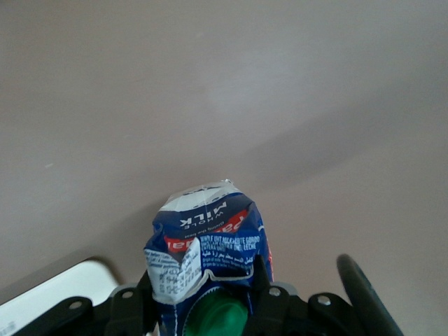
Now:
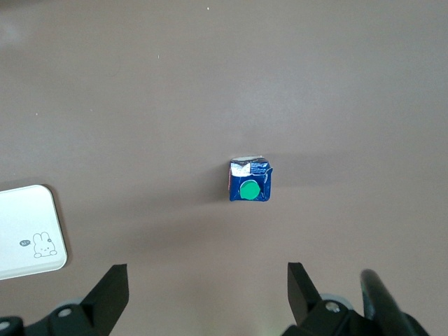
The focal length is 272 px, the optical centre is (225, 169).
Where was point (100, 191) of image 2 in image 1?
hidden
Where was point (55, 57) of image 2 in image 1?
[50, 74]
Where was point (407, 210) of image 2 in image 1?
out of view
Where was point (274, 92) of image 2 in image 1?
[365, 39]
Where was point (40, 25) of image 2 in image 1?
[11, 34]
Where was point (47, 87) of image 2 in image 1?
[52, 121]
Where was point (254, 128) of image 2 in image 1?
[351, 95]
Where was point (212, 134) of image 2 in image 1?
[300, 118]
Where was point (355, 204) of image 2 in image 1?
out of view
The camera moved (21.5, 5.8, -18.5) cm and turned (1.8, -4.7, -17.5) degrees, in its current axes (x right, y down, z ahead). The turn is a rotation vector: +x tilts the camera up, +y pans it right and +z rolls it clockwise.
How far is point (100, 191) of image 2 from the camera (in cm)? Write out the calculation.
In image 1: hidden, so can't triangulate
Estimated depth: about 66.1 cm
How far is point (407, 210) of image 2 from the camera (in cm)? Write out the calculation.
In image 1: out of view, so can't triangulate
Estimated depth: about 64.3 cm
